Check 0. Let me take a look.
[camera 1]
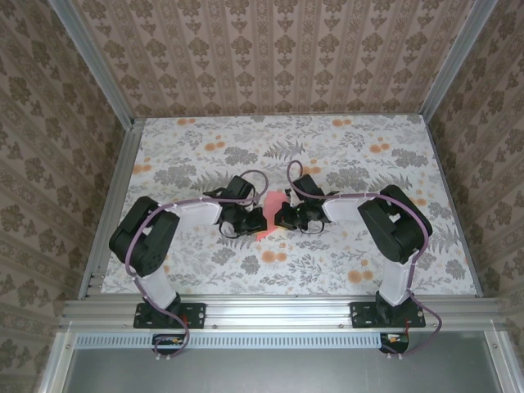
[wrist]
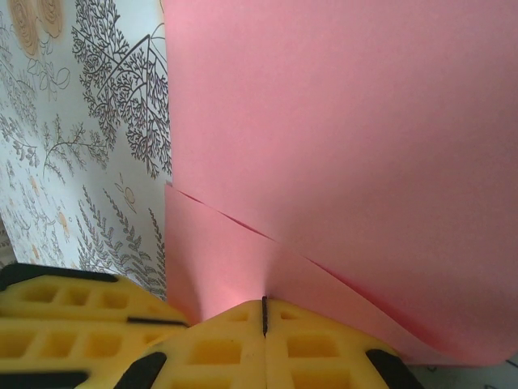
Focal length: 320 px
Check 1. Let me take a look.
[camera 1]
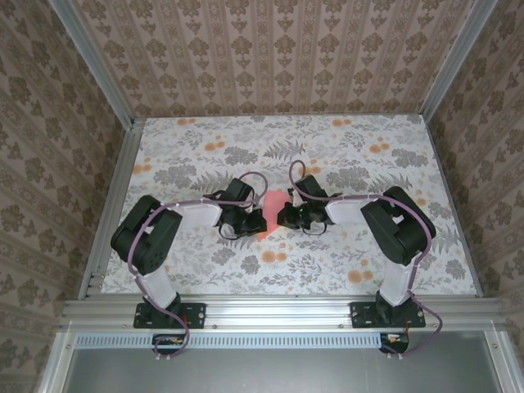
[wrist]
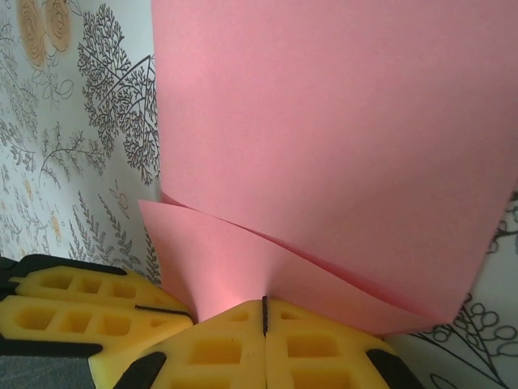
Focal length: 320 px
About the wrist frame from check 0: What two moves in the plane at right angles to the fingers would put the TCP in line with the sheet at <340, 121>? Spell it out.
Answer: One inch to the right and two inches up
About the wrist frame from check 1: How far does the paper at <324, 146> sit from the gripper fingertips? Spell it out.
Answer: Two inches
